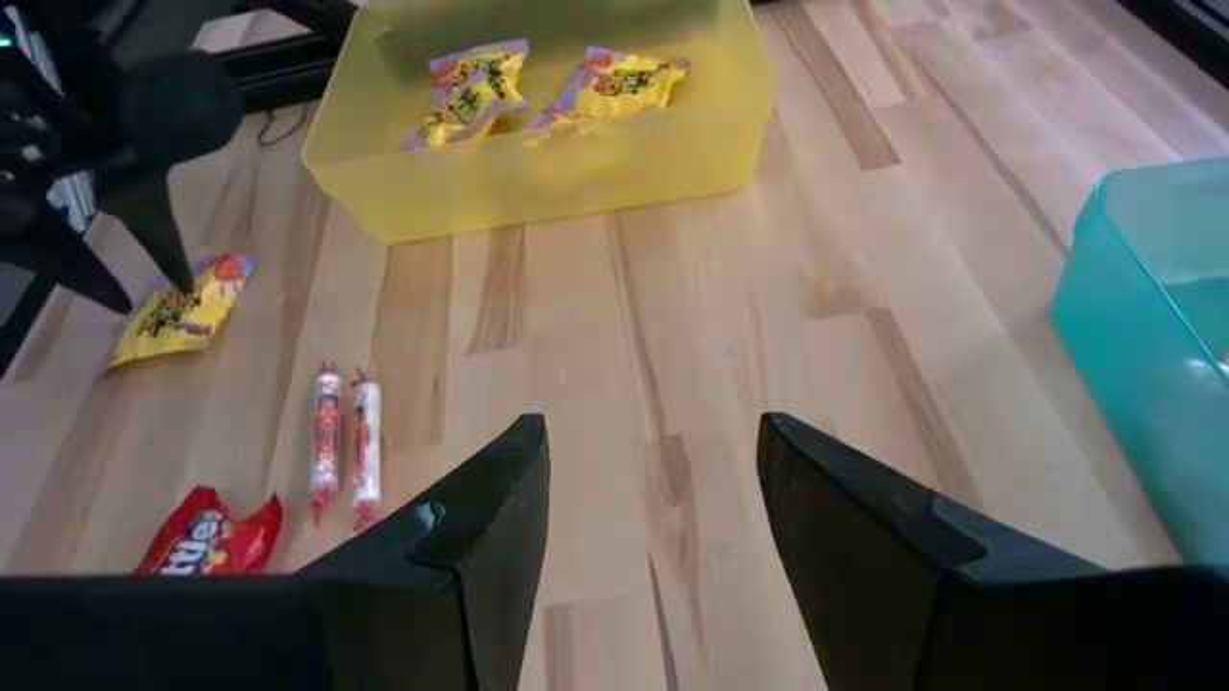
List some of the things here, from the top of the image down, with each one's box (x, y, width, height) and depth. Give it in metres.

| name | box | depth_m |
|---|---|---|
| yellow plastic bin | [301, 0, 475, 244] | 0.331 |
| yellow candy bag | [428, 38, 102, 71] | 0.423 |
| yellow candy bag | [530, 46, 159, 81] | 0.424 |
| yellow candy bag | [401, 73, 104, 77] | 0.394 |
| teal plastic bin | [1052, 159, 177, 403] | 0.218 |
| wrapped candy roll | [311, 361, 31, 163] | 0.283 |
| wrapped candy roll | [353, 370, 29, 162] | 0.306 |
| red candy bag | [134, 486, 148, 90] | 0.264 |

